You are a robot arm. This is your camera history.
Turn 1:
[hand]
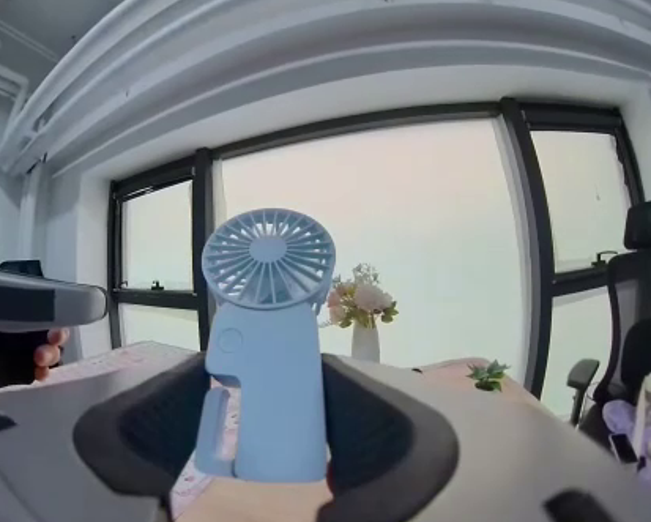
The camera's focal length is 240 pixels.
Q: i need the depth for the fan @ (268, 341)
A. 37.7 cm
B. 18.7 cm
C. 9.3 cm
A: C. 9.3 cm
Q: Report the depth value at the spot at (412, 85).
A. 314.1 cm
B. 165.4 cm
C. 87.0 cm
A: C. 87.0 cm
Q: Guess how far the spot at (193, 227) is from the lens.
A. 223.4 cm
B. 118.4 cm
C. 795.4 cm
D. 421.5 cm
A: B. 118.4 cm
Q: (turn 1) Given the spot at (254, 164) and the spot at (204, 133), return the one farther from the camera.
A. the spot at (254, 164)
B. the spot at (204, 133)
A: A. the spot at (254, 164)
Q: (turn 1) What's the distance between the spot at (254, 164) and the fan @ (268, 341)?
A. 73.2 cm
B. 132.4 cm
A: B. 132.4 cm
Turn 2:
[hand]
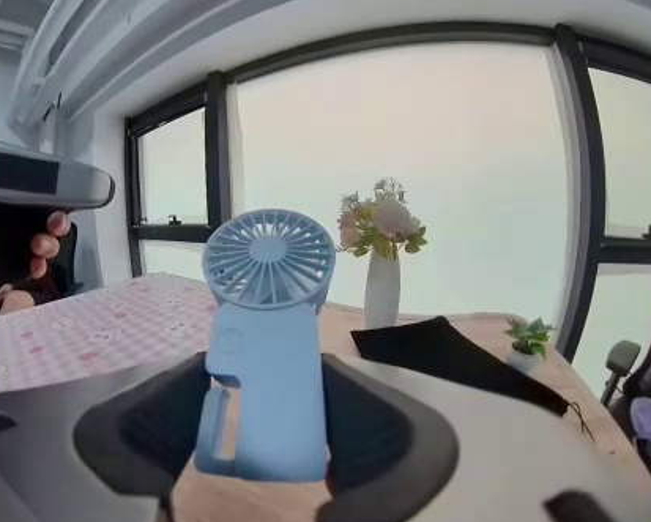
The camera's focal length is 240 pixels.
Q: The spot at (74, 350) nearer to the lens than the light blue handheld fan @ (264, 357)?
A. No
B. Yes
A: A. No
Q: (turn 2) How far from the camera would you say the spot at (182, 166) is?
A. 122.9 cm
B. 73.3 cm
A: A. 122.9 cm
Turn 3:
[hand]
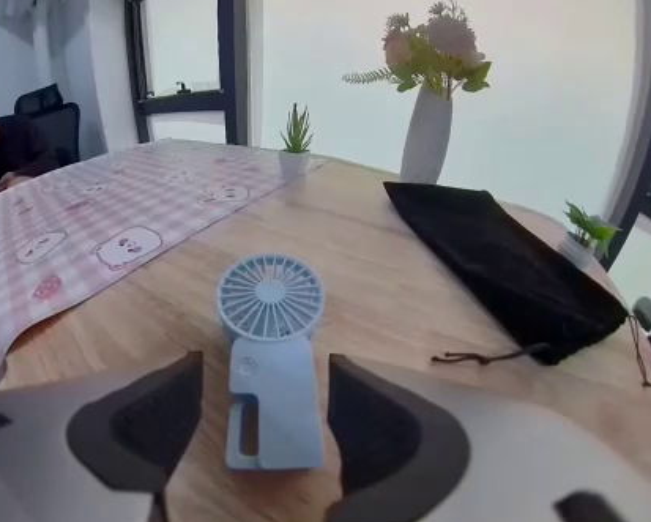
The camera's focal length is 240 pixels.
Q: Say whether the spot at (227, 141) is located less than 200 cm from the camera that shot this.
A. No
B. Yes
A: B. Yes
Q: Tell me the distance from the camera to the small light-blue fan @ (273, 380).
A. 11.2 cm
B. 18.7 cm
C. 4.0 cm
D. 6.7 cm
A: A. 11.2 cm
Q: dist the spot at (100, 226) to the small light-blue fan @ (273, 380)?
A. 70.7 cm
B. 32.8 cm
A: B. 32.8 cm
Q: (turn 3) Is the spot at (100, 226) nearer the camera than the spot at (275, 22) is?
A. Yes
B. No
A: A. Yes
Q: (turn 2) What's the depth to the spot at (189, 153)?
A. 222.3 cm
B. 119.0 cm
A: B. 119.0 cm
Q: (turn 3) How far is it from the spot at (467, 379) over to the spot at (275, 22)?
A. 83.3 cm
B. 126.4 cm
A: B. 126.4 cm
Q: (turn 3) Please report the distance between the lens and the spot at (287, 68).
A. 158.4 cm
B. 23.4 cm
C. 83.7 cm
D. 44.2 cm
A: C. 83.7 cm
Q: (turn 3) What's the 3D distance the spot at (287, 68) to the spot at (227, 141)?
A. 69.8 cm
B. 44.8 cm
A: B. 44.8 cm
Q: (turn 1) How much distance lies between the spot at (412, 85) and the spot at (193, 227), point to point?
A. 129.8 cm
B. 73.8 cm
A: A. 129.8 cm
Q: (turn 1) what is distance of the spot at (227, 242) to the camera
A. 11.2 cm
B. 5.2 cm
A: A. 11.2 cm
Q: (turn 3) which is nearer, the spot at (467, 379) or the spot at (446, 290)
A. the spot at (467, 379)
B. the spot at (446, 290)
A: A. the spot at (467, 379)
